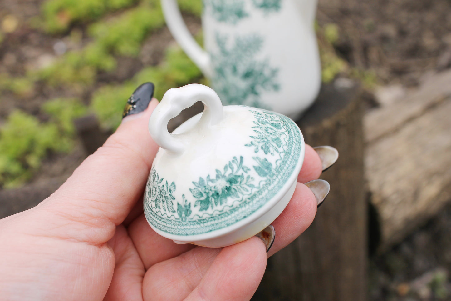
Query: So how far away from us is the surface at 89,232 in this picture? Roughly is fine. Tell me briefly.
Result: 219 mm.
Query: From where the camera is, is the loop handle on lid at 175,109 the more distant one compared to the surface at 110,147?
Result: No
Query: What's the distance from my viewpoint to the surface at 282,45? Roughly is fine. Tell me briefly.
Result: Maybe 284 mm.
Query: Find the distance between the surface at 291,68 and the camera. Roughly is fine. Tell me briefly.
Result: It's roughly 289 mm from the lens.
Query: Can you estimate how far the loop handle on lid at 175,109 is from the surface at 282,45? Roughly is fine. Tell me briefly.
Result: Around 108 mm, point to point.
